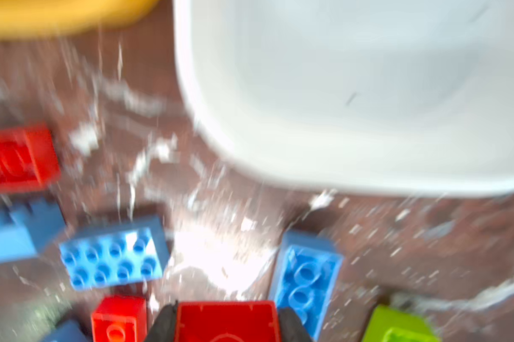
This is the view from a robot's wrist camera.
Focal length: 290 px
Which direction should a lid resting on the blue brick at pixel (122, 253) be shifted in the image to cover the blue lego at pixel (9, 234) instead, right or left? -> left
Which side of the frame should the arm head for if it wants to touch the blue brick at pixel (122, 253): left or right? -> left
